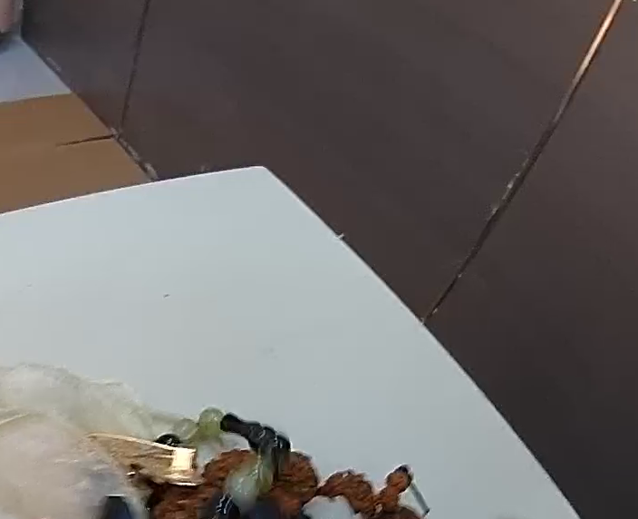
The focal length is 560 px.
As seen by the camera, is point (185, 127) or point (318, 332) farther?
point (185, 127)

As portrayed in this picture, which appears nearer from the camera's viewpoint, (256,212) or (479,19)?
(256,212)

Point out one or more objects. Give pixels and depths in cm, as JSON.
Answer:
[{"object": "pale pouch", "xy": [38, 463], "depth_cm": 11.4}]

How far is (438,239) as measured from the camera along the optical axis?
2.069 ft

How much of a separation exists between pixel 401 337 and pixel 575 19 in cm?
42.7

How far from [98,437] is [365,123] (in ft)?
1.952

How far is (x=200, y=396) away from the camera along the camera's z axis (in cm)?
16.6

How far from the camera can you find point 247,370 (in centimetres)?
18.0

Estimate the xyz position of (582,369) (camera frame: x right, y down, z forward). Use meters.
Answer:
(0.276, 0.097, 0.523)

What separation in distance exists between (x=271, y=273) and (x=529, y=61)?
1.408 feet

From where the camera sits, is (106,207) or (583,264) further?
(583,264)

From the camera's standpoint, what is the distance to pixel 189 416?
15.8 centimetres

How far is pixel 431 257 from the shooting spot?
2.100ft

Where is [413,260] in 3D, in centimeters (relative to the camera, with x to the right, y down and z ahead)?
(11.2, -0.1, 65.7)

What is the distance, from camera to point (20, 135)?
1007mm

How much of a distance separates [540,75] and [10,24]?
1384mm

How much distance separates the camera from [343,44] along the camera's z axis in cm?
66.8

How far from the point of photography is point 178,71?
0.909 meters
